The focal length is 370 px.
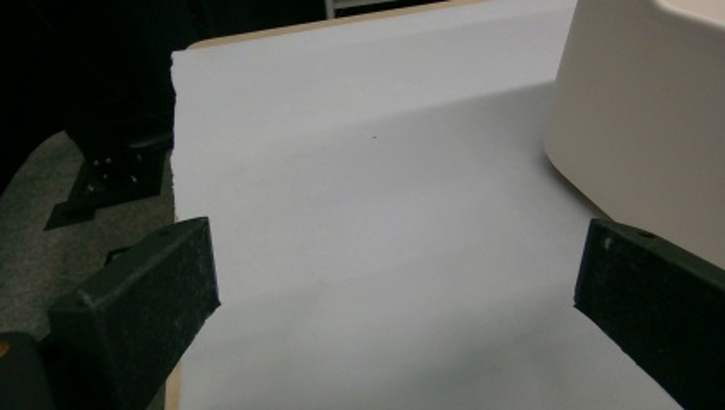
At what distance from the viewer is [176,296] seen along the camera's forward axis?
0.076m

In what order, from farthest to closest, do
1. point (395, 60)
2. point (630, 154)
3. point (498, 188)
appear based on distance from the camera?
point (395, 60) → point (498, 188) → point (630, 154)

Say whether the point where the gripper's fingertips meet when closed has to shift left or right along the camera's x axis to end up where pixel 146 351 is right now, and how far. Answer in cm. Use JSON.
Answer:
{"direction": "left", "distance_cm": 4.8}

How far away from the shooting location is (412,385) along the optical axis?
0.462 ft

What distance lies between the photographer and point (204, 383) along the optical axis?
145 millimetres

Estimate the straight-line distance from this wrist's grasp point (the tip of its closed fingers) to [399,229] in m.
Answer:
0.083

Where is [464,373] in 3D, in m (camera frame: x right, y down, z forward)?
(0.039, 0.065, 0.143)

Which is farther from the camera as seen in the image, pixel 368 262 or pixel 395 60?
pixel 395 60

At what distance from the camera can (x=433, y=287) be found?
17.0 cm

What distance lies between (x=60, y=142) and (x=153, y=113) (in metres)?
0.546

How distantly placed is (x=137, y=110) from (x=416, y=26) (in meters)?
1.253

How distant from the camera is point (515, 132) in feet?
0.813

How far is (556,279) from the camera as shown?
0.555 ft

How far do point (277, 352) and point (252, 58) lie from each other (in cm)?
29.0

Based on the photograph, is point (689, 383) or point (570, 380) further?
point (570, 380)

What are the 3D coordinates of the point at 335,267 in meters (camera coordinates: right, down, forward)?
(-0.013, 0.030, 0.181)

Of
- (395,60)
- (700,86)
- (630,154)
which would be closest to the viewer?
(700,86)

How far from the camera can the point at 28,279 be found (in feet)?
3.404

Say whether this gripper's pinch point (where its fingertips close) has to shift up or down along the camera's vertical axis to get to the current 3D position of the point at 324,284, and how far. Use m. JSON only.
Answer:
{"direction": "down", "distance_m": 0.030}

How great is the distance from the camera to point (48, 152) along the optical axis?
1481 millimetres

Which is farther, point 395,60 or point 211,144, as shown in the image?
point 395,60

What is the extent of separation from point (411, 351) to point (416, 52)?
10.88 inches

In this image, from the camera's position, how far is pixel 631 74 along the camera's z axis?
0.492 ft

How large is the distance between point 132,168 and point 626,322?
1485 mm

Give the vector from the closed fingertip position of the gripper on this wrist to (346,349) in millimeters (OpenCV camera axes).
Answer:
(-16, 52, 39)

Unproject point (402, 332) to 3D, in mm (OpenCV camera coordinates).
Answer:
(17, 53, 156)

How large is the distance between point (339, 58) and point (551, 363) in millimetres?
291
